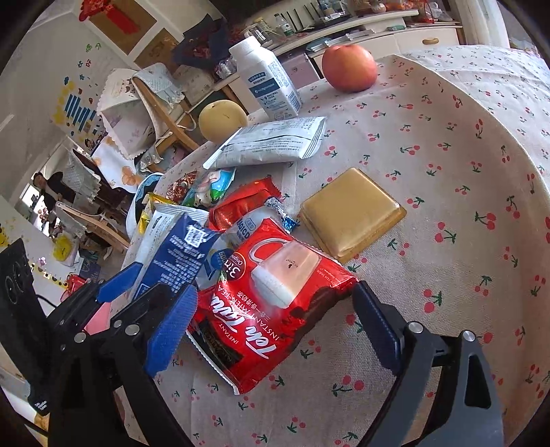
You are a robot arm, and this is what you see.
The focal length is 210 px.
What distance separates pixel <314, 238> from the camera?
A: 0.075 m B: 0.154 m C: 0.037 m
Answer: B
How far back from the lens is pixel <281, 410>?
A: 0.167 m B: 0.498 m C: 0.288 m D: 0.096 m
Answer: D
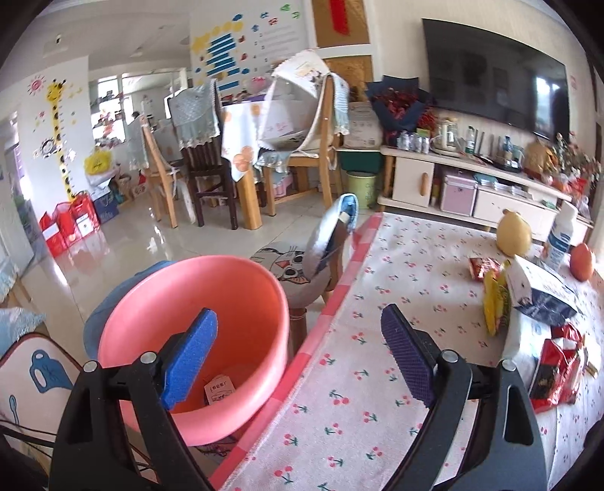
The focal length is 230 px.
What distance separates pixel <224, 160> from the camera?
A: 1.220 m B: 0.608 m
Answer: A
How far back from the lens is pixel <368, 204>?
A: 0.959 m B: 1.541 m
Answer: B
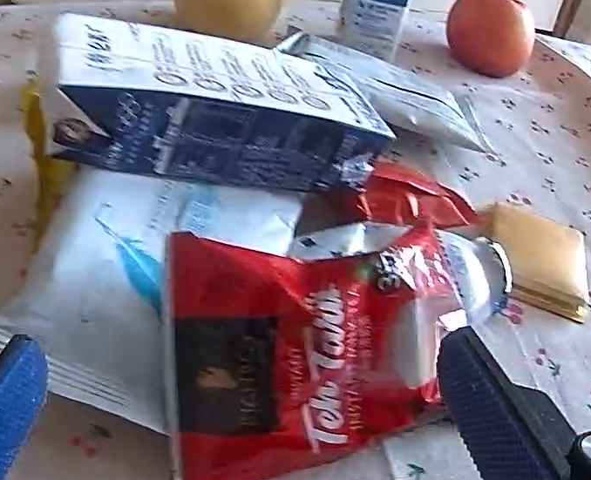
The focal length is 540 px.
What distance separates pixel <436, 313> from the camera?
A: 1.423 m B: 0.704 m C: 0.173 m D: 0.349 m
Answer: C
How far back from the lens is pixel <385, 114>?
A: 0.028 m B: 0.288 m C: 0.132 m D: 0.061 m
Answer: B
